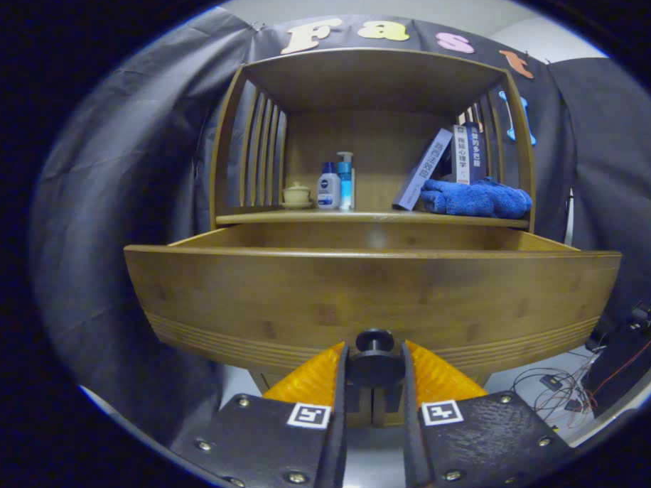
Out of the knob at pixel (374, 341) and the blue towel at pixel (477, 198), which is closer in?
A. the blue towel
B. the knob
B. the knob
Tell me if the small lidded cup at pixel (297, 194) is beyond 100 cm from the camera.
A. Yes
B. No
B. No
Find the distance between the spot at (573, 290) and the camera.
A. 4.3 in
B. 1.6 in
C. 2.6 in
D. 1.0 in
A. 4.3 in
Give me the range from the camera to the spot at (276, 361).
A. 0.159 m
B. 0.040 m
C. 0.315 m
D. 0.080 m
A. 0.159 m
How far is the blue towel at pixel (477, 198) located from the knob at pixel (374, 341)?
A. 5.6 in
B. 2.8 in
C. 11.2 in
C. 11.2 in
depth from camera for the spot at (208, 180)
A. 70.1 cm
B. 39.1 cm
A. 70.1 cm
